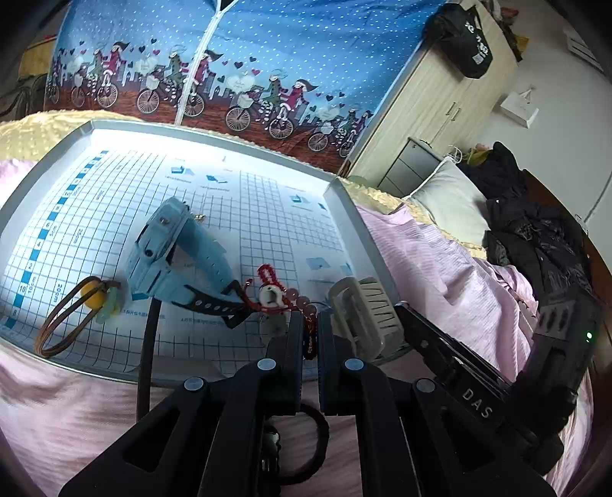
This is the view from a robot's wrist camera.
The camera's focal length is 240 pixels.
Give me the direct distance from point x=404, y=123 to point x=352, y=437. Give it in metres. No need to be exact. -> Around 1.24m.
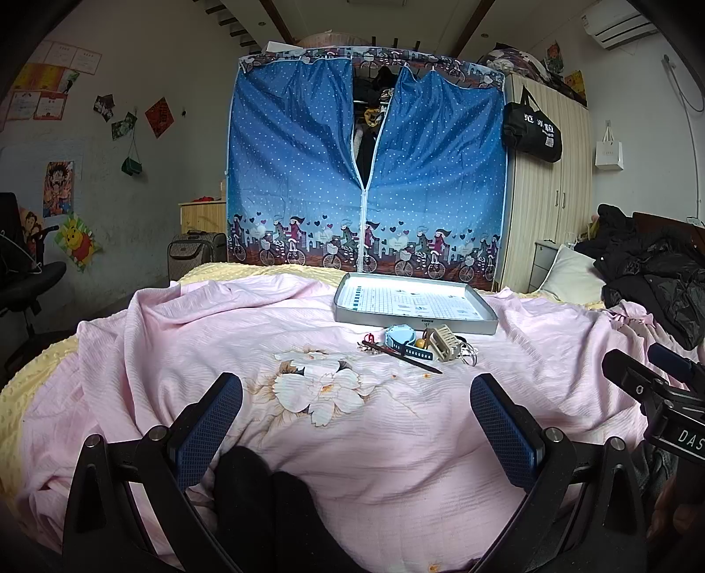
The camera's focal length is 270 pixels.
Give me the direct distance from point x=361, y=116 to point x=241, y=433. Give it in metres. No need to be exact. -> Around 1.47m.
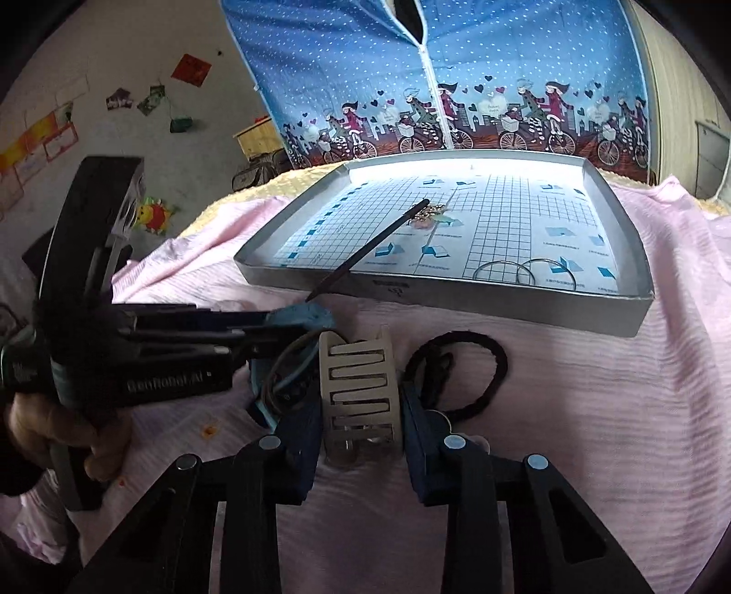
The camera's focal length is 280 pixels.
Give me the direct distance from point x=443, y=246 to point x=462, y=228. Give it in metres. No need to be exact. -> Around 0.03m.
